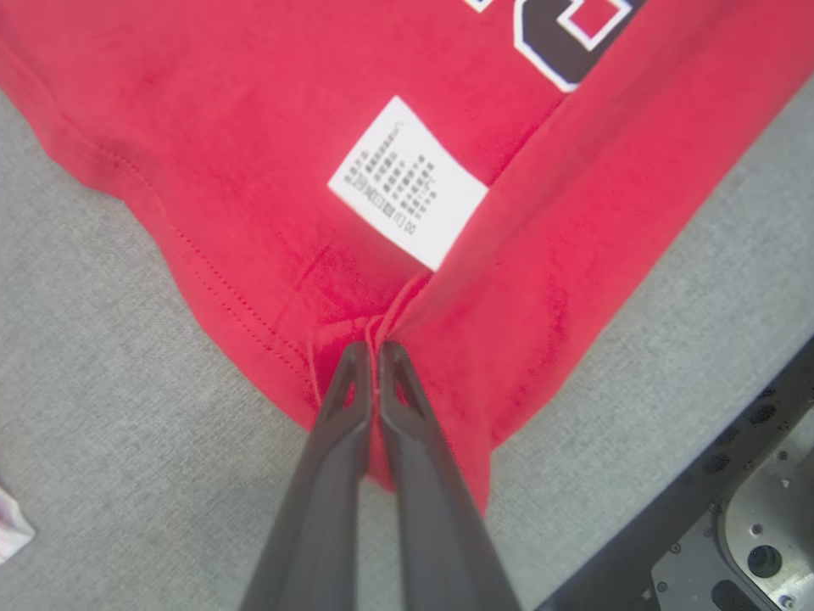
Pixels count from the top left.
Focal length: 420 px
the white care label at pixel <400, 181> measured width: 4.4 centimeters.
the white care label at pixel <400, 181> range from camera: 13.2 centimeters.
